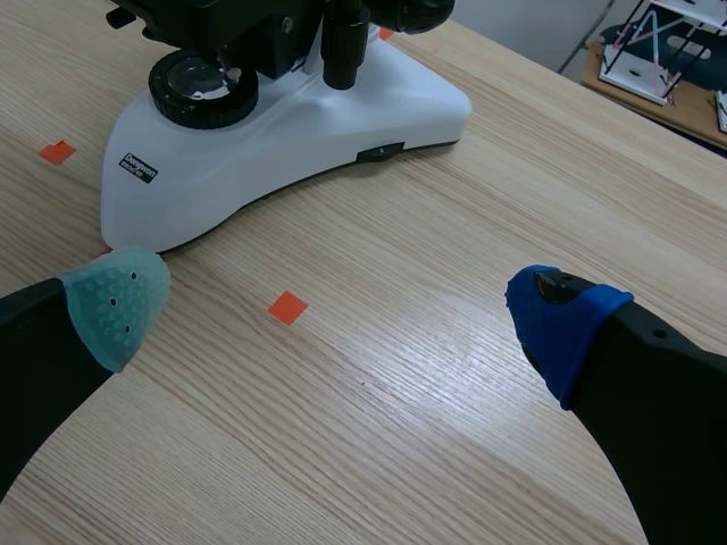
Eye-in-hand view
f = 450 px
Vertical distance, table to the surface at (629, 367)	0.207 meters
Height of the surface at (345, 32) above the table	0.120 meters
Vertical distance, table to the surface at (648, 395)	0.210 meters
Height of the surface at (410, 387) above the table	0.000 meters
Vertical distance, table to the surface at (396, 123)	0.042 meters
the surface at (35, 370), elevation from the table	0.189 meters
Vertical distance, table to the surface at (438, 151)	0.000 meters
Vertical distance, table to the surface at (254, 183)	0.035 meters
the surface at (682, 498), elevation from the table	0.210 meters
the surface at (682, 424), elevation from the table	0.215 meters
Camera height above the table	0.277 meters
